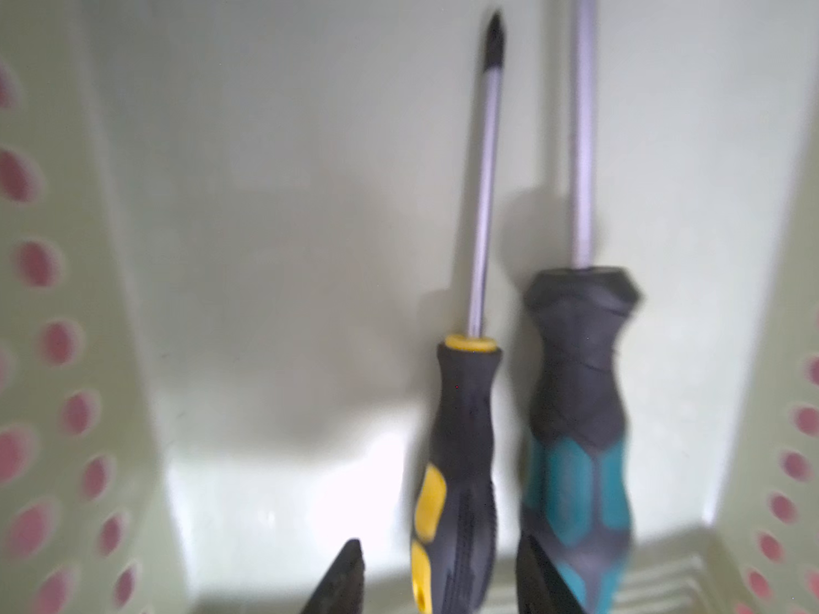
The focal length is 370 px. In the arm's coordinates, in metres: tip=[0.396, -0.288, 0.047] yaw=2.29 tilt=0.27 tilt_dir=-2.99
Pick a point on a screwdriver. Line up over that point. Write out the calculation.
Screwdriver: at (581, 301)
Going straight down, the gripper lands at: (435, 523)
Error right in the picture ≈ 0.038 m
Error up in the picture ≈ 0.057 m
Picture right, in the arm's axes = (cos(yaw), sin(yaw)) = (cos(2.29), sin(2.29)) = (-0.659, 0.752)
Picture up, in the arm's axes = (-sin(yaw), cos(yaw)) = (-0.752, -0.659)
Move = error right · picture right + error up · picture up = 0.038 · (-0.659, 0.752) + 0.057 · (-0.752, -0.659) = (-0.068, -0.009) m
Goal = tip + move = (0.396, -0.288) + (-0.068, -0.009) = (0.328, -0.297) m
Length of the move = √((-0.068)² + (-0.009)²) = 0.069 m
Lined up before the move (within 0.02 m)? 0.069 ≥ 0.02, so no
